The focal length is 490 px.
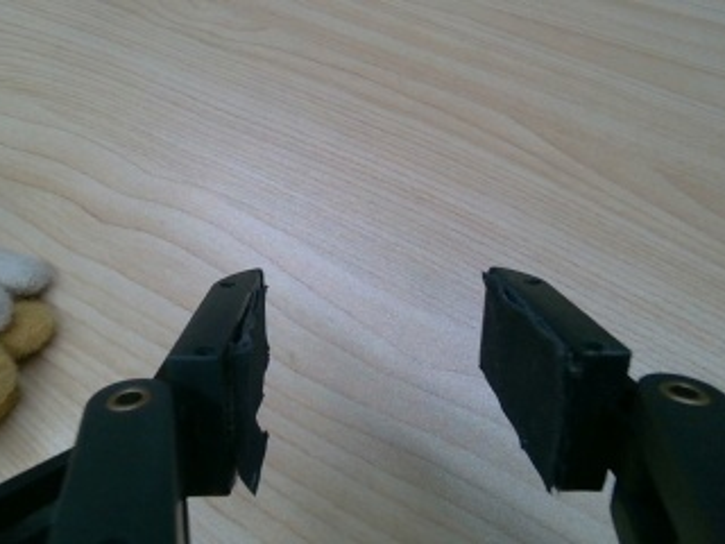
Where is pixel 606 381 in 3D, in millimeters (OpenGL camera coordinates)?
(35, -16, -72)

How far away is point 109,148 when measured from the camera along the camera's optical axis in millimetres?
201

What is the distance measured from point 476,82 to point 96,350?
0.613ft

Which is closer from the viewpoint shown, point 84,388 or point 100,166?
point 84,388

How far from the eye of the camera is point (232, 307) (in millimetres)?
85

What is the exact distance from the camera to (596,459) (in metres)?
0.076

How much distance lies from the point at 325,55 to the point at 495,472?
189mm

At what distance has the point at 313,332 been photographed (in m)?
0.161

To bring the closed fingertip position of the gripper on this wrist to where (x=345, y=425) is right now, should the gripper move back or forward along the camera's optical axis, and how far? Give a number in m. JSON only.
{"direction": "forward", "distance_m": 0.034}

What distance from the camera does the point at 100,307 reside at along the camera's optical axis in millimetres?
165

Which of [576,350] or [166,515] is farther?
[576,350]

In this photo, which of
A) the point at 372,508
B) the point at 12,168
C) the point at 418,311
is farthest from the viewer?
the point at 12,168

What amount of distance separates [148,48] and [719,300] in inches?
10.24

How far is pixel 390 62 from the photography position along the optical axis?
0.227 metres

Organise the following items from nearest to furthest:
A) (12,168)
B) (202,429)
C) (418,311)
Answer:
1. (202,429)
2. (418,311)
3. (12,168)

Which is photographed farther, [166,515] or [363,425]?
[363,425]

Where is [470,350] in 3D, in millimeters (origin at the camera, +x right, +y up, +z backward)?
(34, -25, -159)

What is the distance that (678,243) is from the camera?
0.180 metres

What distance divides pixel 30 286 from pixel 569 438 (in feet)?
0.556

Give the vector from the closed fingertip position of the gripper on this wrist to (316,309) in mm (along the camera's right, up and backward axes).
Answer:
(-18, -4, -53)

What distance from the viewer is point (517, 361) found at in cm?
8.8

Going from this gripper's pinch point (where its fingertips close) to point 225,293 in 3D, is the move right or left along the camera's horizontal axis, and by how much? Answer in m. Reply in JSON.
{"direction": "left", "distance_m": 0.028}

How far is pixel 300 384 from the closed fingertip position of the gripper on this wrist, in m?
0.053

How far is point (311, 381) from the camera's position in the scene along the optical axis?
0.502ft

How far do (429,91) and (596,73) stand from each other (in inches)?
2.95

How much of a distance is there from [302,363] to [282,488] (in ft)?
0.122

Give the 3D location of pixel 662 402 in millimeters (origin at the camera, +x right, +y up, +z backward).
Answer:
(40, -17, -68)
